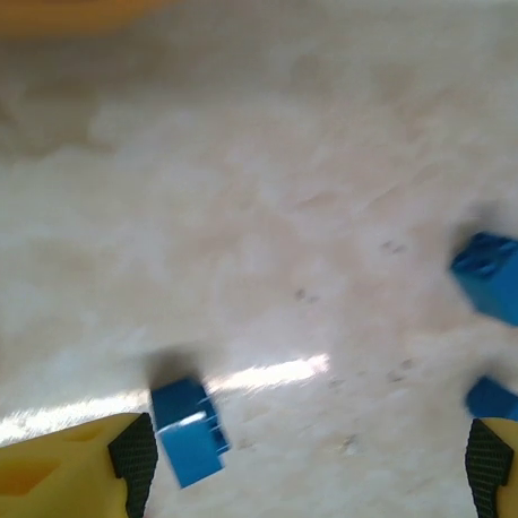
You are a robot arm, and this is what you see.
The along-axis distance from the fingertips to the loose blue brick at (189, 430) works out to 6.2 cm.
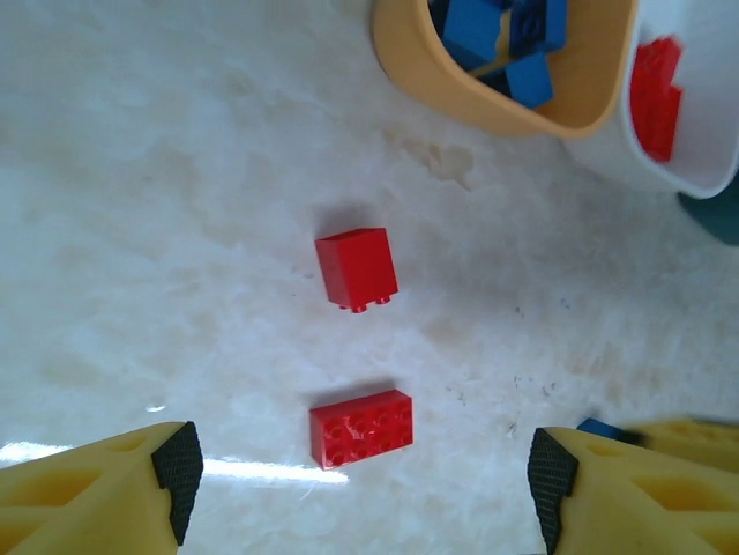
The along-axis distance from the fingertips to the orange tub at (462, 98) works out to 20.5 cm.
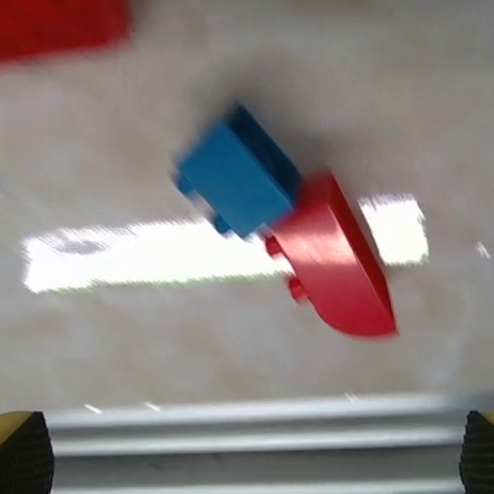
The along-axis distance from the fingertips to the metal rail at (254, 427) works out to 10.3 cm.
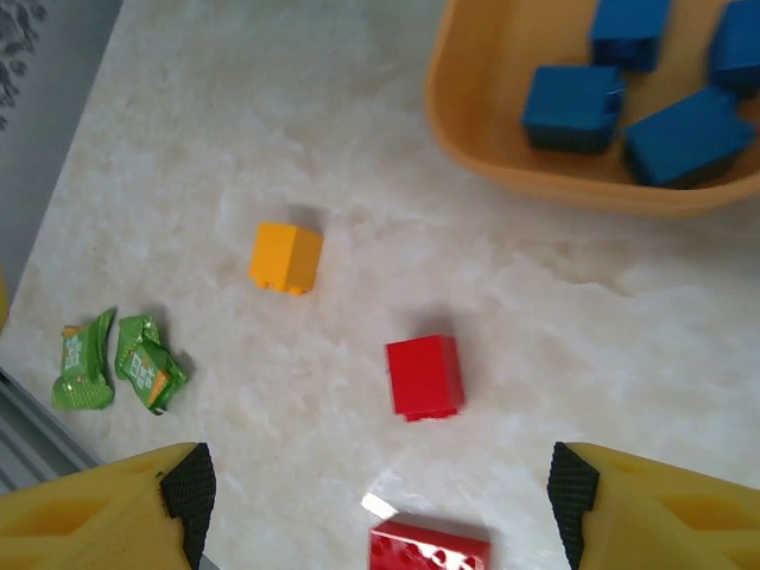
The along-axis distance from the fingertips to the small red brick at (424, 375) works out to 13.1 cm.
